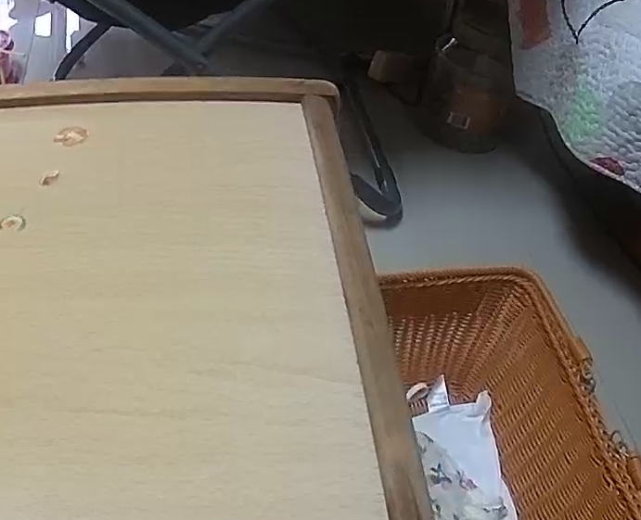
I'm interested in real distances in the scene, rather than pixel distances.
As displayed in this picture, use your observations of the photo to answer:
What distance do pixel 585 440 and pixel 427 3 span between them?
872 mm

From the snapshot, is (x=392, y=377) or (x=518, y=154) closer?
(x=392, y=377)

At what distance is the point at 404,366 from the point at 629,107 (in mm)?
397

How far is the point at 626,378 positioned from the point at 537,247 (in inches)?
9.40

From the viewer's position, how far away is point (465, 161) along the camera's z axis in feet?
3.645

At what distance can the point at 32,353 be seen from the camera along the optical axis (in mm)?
229

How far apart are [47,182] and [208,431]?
6.00 inches

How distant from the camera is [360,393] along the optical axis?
9.20 inches

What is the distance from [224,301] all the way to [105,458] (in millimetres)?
77

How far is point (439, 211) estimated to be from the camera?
1.010 meters

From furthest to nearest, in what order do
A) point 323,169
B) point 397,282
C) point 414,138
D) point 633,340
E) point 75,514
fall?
point 414,138
point 633,340
point 397,282
point 323,169
point 75,514

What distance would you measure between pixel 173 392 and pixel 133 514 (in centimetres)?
4.6

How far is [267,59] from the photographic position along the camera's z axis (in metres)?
1.257

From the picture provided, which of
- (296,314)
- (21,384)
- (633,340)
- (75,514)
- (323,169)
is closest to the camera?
(75,514)

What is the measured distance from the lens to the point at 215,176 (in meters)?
0.314

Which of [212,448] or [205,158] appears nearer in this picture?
[212,448]

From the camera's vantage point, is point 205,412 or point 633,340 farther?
point 633,340

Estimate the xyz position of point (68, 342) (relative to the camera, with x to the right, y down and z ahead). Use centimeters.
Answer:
(-8.9, 2.7, 23.5)

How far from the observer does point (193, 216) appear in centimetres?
29.2

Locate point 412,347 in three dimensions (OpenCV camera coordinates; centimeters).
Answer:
(9.3, 8.7, 70.3)

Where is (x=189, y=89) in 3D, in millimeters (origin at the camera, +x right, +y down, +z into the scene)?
(-68, -92, 362)

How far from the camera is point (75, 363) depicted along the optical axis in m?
0.229

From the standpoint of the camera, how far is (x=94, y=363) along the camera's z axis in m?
0.230
